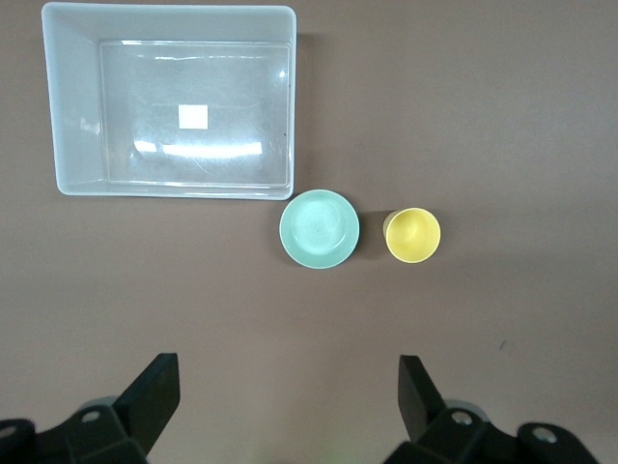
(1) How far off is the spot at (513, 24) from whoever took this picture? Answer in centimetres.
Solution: 55.1
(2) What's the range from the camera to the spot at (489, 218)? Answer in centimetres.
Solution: 59.9
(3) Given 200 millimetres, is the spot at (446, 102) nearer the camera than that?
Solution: no
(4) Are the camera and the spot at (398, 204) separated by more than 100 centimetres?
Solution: no
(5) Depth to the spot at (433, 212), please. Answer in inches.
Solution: 23.6
